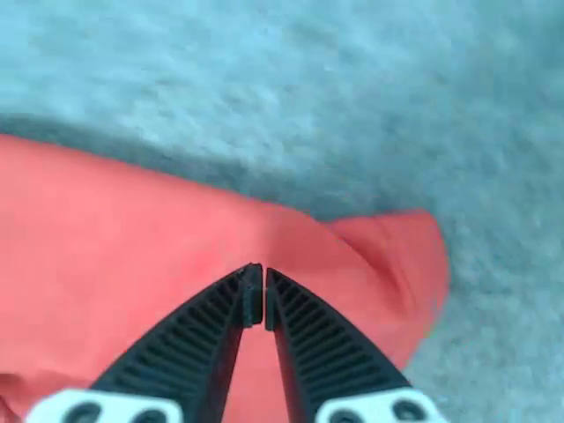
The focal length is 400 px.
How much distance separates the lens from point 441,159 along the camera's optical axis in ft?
0.461

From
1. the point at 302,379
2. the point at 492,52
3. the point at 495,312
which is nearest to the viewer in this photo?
the point at 302,379

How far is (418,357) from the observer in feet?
0.575

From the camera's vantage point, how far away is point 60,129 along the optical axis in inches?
5.38

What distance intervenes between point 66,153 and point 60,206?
18 millimetres

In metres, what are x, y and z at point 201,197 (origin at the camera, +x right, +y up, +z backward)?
(-0.031, 0.005, -0.136)

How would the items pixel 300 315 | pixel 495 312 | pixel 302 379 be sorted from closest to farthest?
pixel 302 379
pixel 300 315
pixel 495 312

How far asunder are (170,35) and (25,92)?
53 mm

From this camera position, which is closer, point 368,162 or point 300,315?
point 300,315

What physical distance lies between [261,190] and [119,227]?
5.1 cm

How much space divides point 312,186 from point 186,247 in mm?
50

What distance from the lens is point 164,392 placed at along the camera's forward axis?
79 mm

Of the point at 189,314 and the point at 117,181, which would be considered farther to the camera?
the point at 117,181

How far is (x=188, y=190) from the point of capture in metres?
0.136

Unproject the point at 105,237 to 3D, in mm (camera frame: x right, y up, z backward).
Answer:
(-66, -9, -142)

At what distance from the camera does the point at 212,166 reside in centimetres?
14.2

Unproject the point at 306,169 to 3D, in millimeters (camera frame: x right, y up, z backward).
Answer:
(6, 15, -142)

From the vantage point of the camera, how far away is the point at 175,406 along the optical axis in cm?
7.2

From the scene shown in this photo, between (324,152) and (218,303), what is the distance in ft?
0.210

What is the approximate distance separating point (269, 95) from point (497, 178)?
86 millimetres

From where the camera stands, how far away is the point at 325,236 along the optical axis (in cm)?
14.0

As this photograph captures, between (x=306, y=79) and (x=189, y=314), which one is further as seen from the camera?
(x=306, y=79)

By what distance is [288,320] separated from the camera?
10.4 centimetres
